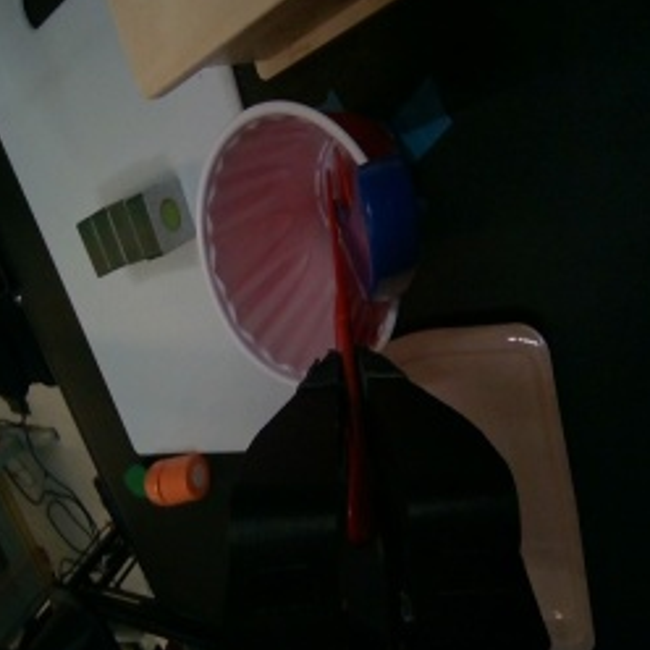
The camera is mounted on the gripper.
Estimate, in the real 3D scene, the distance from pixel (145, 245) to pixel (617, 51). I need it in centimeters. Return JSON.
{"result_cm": 31.9}
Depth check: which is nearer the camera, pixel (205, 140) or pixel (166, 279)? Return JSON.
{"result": "pixel (205, 140)"}
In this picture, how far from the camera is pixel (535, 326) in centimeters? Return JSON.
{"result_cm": 25.8}
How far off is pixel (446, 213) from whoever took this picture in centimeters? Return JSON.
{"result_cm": 25.8}
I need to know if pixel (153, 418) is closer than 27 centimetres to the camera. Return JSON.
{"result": false}
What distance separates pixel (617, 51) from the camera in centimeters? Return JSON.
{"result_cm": 19.8}
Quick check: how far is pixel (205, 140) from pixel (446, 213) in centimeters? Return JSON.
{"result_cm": 18.5}
